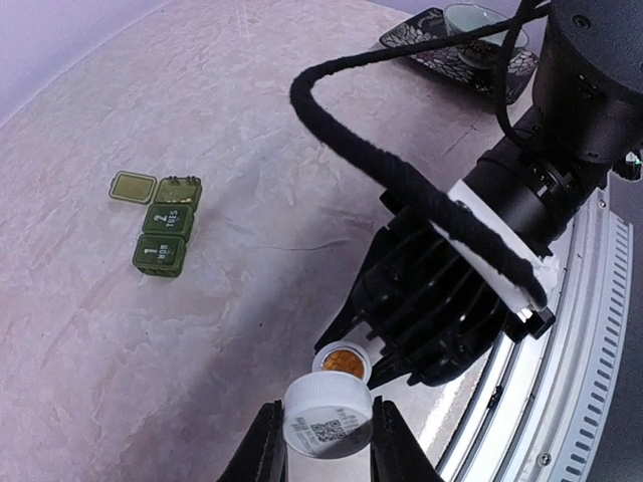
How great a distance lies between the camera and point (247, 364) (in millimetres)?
238

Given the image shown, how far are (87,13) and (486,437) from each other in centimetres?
80.1

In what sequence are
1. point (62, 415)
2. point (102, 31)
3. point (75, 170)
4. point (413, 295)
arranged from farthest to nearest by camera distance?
point (102, 31) → point (75, 170) → point (62, 415) → point (413, 295)

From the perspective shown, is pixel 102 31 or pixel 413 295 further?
pixel 102 31

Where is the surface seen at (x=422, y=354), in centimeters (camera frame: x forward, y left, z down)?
(15.1, -4.5, 5.1)

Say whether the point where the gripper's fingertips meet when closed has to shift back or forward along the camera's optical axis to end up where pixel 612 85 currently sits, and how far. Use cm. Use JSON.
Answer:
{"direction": "back", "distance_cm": 1.7}

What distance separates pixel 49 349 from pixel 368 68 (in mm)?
462

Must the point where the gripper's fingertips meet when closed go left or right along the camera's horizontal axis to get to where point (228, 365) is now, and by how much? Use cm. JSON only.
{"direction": "left", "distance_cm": 6.8}

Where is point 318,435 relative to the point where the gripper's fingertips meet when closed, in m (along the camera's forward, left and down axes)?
(-0.009, 0.002, 0.001)

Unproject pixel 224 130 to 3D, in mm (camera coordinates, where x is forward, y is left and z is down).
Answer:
(351, 103, -117)

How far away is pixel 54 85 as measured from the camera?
0.42m

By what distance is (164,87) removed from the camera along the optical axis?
1.294ft

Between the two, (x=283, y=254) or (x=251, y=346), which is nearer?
(x=251, y=346)

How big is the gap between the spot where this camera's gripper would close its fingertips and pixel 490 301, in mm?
90

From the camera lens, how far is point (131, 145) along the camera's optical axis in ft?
1.12

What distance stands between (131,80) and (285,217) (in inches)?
12.92

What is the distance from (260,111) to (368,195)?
156 mm

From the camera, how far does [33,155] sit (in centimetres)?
34.3

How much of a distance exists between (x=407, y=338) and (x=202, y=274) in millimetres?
179

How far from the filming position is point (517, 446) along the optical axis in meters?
0.20

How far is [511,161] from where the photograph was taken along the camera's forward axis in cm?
14.7

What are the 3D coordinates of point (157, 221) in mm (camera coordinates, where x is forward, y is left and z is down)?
(265, 133, -16)

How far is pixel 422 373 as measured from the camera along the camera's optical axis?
0.15 metres

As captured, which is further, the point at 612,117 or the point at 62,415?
the point at 62,415

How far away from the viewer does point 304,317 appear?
10.05 inches

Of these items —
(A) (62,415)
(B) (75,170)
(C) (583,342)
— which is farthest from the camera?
(B) (75,170)

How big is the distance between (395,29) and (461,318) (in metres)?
0.43
